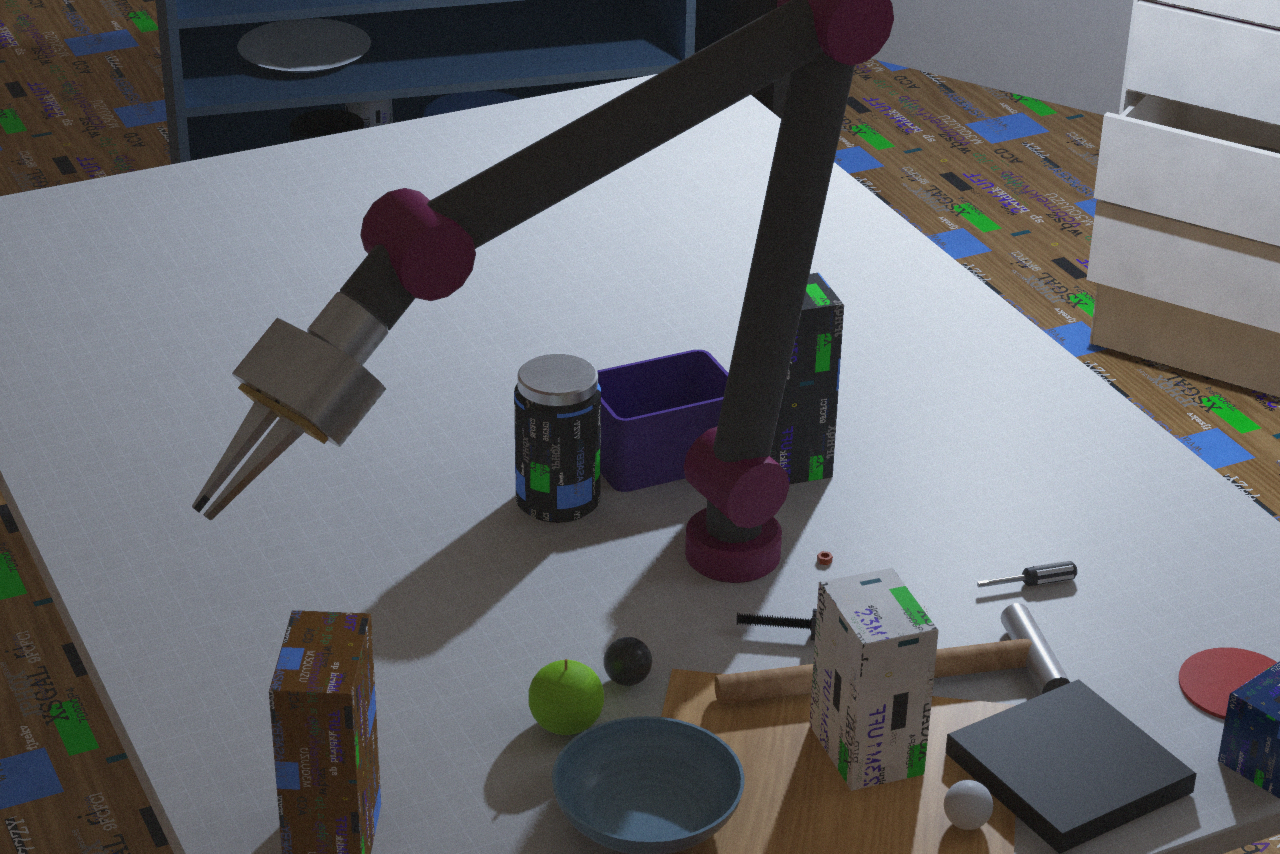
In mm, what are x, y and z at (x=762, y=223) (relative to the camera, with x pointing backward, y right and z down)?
(-2154, 107, -178)

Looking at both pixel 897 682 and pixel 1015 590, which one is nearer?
pixel 897 682

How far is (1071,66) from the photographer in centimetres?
463.6

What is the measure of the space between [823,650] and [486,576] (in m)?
0.39

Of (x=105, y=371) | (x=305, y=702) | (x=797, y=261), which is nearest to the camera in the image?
(x=305, y=702)

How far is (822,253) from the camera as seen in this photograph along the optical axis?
2843 millimetres

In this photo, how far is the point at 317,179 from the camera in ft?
9.79

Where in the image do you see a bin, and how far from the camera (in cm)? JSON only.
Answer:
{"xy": [661, 433], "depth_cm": 239.6}

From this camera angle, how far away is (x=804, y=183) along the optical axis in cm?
211.8

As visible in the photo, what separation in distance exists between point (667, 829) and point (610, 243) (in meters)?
1.02

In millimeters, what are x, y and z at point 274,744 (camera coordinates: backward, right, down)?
(-1857, -275, 239)

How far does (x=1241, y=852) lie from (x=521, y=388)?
114.8cm

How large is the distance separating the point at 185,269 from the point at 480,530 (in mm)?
628

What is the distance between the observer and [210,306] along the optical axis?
8.912ft

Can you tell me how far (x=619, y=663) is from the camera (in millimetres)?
2130

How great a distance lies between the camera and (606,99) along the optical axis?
3194 millimetres

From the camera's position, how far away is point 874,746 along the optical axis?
202.0 cm

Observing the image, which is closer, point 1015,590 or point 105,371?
point 1015,590

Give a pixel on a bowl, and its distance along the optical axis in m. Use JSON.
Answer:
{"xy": [648, 784], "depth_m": 2.035}
